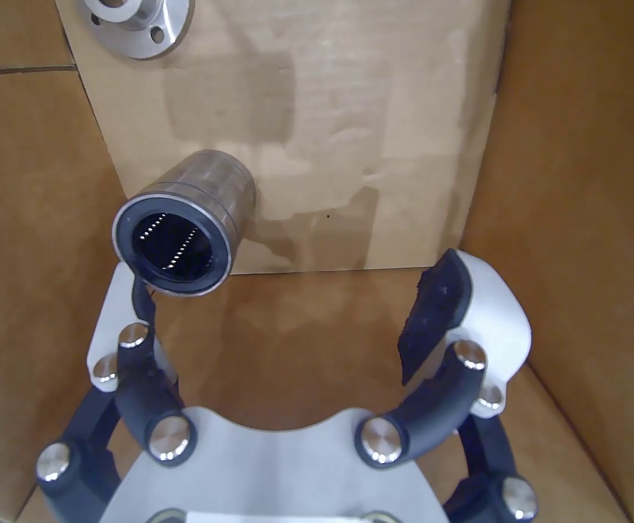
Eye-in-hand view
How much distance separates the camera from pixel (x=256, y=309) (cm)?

17.7 cm

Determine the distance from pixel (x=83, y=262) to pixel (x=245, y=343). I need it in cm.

9.5 cm

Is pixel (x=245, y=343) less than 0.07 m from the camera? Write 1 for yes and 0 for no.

0

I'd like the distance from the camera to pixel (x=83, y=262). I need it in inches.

5.1 in

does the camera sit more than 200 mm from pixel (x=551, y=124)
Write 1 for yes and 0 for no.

0

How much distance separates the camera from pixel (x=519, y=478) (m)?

0.065 m

